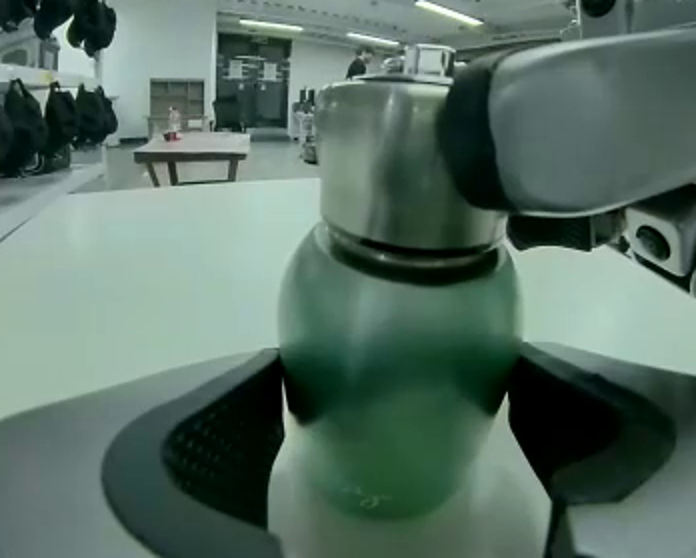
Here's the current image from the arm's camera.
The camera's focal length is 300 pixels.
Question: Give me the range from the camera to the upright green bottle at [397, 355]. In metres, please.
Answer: Approximately 0.077 m.

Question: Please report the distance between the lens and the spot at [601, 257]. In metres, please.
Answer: Approximately 0.283 m.

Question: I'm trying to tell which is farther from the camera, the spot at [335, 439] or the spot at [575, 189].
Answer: The spot at [335, 439].

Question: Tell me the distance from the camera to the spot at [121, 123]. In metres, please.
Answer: Approximately 3.744 m.

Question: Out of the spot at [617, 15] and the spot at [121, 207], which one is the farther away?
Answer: The spot at [121, 207].

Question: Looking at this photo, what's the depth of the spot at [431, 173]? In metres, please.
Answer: Approximately 0.059 m.

